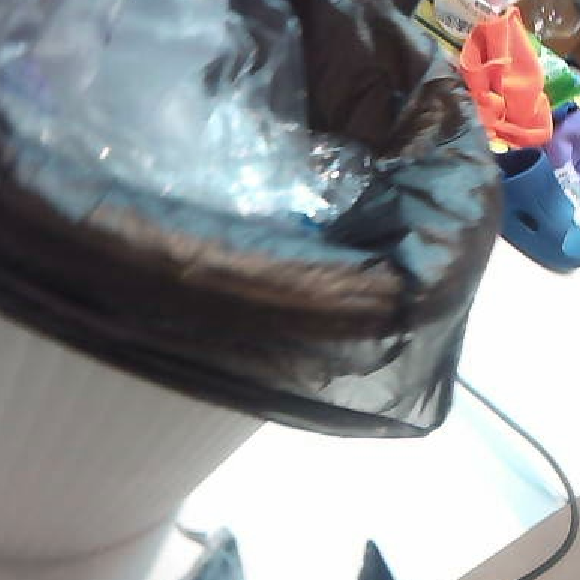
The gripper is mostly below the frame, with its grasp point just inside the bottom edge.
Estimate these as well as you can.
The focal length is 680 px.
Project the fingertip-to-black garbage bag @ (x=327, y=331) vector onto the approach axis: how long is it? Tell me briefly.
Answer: The black garbage bag @ (x=327, y=331): 9.6 cm.
